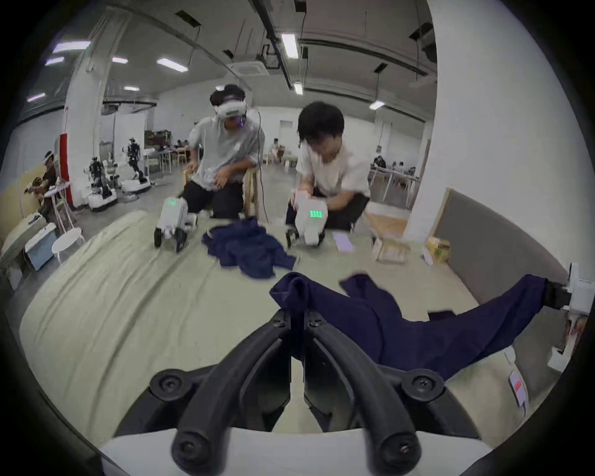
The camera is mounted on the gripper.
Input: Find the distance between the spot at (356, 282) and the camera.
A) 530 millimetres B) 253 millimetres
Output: A)
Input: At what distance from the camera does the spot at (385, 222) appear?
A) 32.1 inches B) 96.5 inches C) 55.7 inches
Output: B)
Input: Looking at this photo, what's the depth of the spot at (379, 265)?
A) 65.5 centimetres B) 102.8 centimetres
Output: A)
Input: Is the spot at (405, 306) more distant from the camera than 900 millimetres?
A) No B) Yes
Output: A)
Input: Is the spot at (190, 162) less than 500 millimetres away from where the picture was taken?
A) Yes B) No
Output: B)
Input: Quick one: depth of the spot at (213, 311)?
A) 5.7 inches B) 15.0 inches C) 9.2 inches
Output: B)
